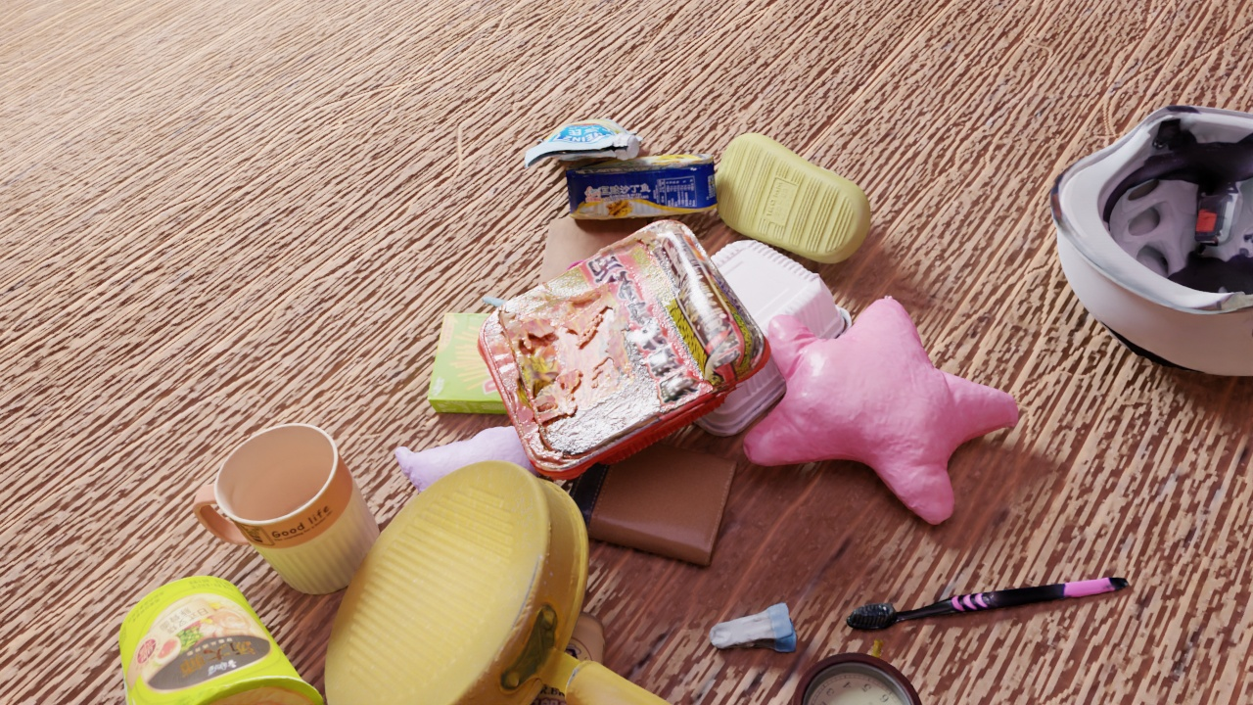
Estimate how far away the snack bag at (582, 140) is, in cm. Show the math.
Opposite edges: (525, 154), (640, 144)
True span ≈ 11.5 cm
Apparent span = √((640 − 525)² + (154 − 144)²) = 115 px
Focal length ≈ 900 px
Depth = focal length × true span ÷ apparent span = 900 × 11.5 ÷ 115 = 90.0 cm
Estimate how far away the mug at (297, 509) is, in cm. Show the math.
Opposite edges: (227, 456), (369, 551)
True span ≈ 12.2 cm
Apparent span = √((369 − 227)² + (551 − 456)²) = 171 px
Depth = focal length × true span ÷ apparent span = 900 × 12.2 ÷ 171 = 64.2 cm
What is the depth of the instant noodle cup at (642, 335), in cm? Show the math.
Opposite edges: (509, 418), (735, 292)
True span ≈ 19.2 cm
Apparent span = √((735 − 509)² + (418 − 292)²) = 259 px
Depth = focal length × true span ÷ apparent span = 900 × 19.2 ÷ 259 = 66.7 cm
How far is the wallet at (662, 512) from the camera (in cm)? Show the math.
Opposite edges: (572, 483), (721, 519)
True span ≈ 11.4 cm
Apparent span = √((721 − 572)² + (519 − 483)²) = 153 px
Depth = focal length × true span ÷ apparent span = 900 × 11.4 ÷ 153 = 67.1 cm
